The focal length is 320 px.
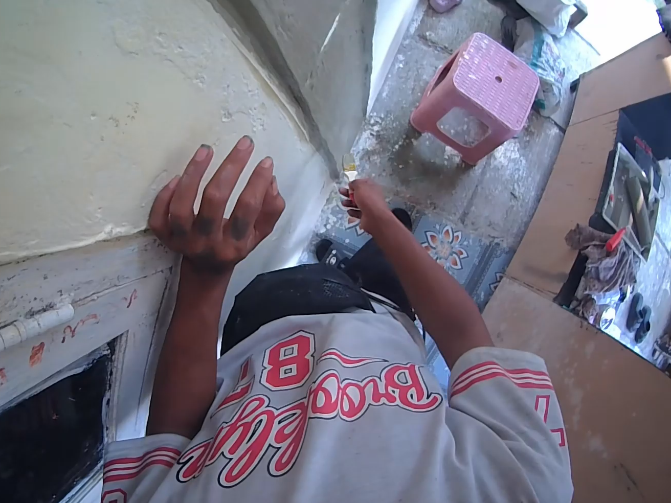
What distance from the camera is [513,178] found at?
1.277 meters

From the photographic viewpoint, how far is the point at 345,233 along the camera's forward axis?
4.531 ft

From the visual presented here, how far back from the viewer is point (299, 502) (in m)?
0.159

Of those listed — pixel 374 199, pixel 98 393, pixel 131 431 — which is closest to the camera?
pixel 98 393

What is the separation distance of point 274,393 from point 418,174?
1.207 metres

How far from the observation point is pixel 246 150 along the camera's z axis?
0.228 meters

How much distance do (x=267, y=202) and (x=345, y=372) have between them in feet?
0.600

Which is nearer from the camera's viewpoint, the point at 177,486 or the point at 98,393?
the point at 177,486

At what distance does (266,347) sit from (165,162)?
26.1 cm

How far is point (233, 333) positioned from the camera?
40.9cm

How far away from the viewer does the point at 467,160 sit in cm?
125.8

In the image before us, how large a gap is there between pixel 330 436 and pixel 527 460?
6.58 inches

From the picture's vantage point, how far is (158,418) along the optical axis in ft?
0.992

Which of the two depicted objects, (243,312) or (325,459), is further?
(243,312)

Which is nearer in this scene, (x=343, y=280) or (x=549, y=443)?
(x=549, y=443)

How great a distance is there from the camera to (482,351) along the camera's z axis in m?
0.342

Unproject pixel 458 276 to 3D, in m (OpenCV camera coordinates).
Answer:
(0.564, 0.108, 1.355)

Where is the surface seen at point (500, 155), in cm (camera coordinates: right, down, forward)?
(78.3, -44.3, 128.5)

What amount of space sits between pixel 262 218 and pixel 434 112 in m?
1.042

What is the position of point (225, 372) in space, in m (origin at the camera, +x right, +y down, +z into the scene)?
(-0.145, 0.164, 0.384)

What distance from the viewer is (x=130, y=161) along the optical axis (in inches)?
6.68

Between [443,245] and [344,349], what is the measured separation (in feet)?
3.668

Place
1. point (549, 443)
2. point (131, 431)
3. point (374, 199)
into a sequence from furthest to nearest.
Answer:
point (374, 199) > point (131, 431) > point (549, 443)
